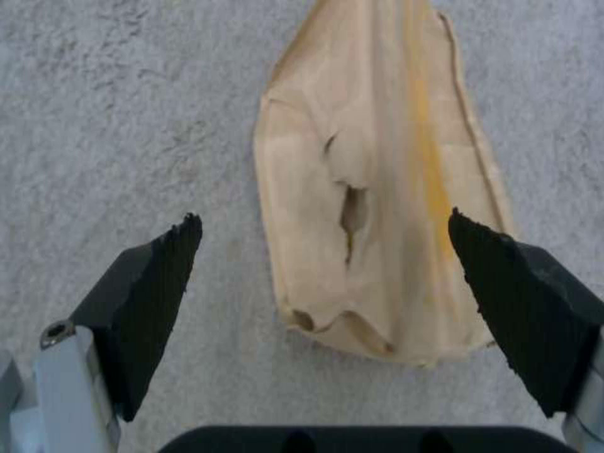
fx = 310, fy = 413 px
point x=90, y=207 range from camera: 0.177 metres.
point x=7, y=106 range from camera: 0.179 metres.
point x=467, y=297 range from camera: 0.137 metres.
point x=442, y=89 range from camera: 0.154 metres.
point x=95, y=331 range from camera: 0.072 metres.
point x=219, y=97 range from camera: 0.201 metres.
